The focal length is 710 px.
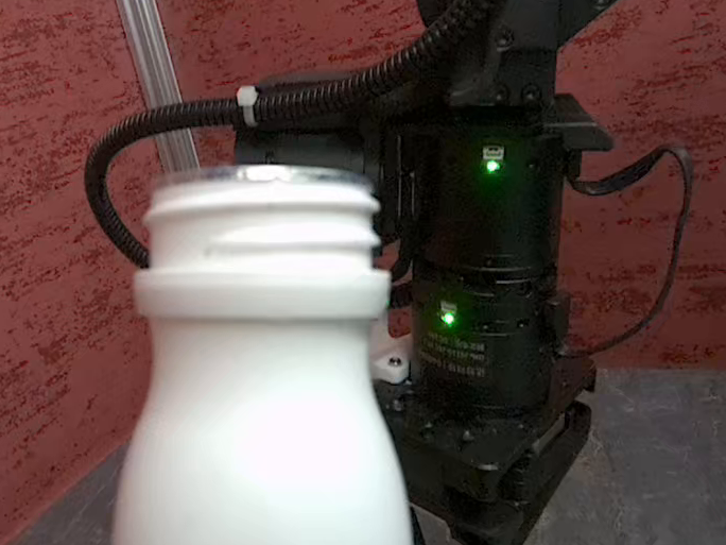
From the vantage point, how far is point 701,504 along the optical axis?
0.505 m

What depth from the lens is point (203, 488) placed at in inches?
2.79

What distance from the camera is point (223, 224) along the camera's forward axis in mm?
73

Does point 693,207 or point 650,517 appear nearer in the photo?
point 650,517

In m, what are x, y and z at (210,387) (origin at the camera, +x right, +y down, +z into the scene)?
(-0.016, 0.011, 0.073)

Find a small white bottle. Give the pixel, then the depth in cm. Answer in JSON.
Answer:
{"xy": [262, 523], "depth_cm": 7.0}

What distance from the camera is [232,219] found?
0.073 metres

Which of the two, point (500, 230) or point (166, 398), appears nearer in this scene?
point (166, 398)

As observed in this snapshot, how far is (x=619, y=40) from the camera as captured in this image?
639mm

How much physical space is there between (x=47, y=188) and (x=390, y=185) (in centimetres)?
53.3

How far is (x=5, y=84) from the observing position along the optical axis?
648mm

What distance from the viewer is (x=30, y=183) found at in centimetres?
67.2

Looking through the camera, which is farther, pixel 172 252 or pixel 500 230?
pixel 500 230

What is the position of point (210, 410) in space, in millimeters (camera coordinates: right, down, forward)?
(-16, 13, 73)

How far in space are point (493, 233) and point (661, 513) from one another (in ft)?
1.013

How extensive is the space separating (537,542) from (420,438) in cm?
24.8

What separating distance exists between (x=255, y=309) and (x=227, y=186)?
0.012 m

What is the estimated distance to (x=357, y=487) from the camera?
75 mm
